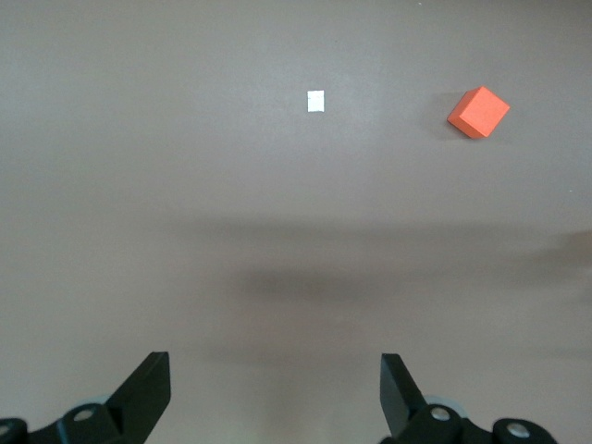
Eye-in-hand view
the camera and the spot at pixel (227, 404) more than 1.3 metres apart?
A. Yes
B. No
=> B.
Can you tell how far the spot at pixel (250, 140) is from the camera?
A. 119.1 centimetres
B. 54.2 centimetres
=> B.
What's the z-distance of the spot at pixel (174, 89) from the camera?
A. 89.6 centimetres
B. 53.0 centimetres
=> B.
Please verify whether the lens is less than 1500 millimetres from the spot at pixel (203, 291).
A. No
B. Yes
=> B.
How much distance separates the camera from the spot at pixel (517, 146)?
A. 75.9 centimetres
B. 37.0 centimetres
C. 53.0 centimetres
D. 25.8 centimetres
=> C.
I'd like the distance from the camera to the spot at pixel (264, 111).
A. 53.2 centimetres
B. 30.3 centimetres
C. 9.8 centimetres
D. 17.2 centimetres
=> A.
